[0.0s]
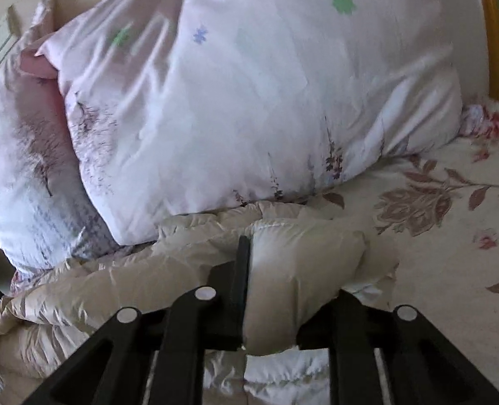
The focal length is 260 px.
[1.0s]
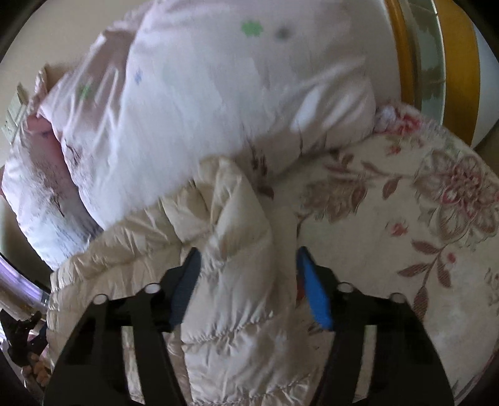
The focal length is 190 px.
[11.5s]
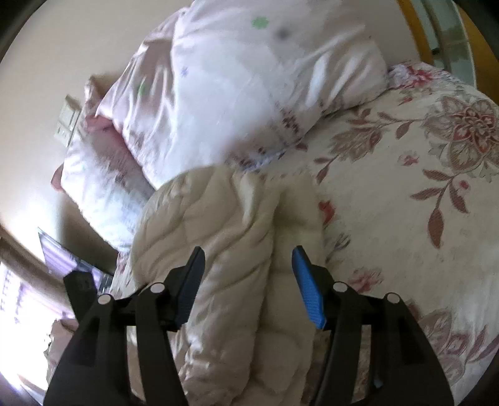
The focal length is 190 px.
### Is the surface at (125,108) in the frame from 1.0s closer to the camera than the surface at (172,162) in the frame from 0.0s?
yes

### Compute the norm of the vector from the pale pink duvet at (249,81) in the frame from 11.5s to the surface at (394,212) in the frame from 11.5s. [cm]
22.8 centimetres

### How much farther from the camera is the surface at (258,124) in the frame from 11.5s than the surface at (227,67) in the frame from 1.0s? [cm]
11.2 centimetres

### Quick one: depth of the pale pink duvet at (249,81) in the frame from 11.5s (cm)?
21.3 centimetres

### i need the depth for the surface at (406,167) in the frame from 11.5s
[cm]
15.4 centimetres

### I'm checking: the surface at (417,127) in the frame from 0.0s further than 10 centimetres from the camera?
yes

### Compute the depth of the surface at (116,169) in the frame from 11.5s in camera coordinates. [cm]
37.6 centimetres

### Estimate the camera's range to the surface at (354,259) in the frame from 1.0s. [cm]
15.8 centimetres

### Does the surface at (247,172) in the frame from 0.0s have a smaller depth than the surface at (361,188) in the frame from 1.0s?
no

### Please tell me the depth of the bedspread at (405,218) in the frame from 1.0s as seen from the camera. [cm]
15.3 centimetres

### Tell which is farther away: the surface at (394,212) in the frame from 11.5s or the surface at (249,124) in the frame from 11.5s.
the surface at (249,124) in the frame from 11.5s

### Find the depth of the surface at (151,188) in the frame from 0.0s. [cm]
26.4 centimetres

